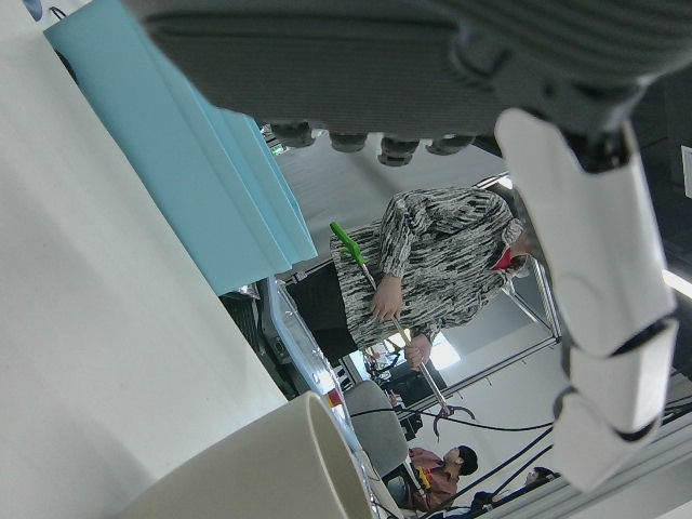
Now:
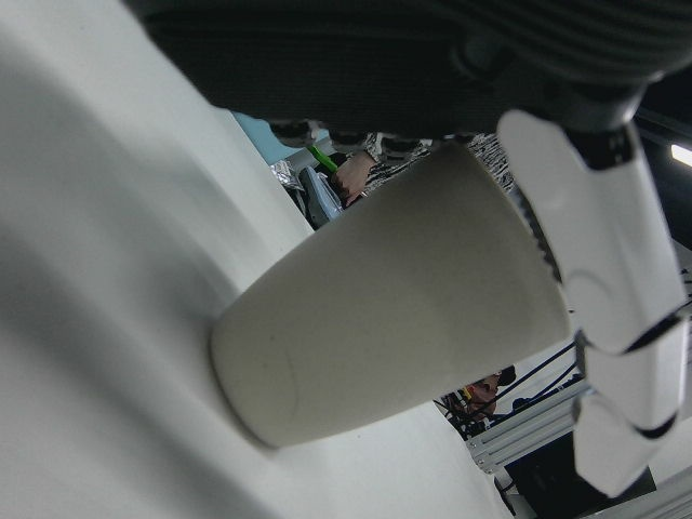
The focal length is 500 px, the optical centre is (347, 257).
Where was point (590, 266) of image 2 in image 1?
on the gripper
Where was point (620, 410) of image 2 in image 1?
on the gripper
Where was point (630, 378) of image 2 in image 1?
on the gripper
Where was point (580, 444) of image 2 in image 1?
on the gripper
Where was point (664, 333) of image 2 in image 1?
on the gripper
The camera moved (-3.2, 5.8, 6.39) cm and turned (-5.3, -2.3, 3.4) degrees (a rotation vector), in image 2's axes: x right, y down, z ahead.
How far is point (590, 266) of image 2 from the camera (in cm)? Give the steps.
Match in image 1: it moves with the camera, so can't triangulate
Estimated depth ≈ 7.9 cm
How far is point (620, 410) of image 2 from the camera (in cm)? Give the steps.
Match in image 1: it moves with the camera, so can't triangulate
Estimated depth ≈ 8.8 cm
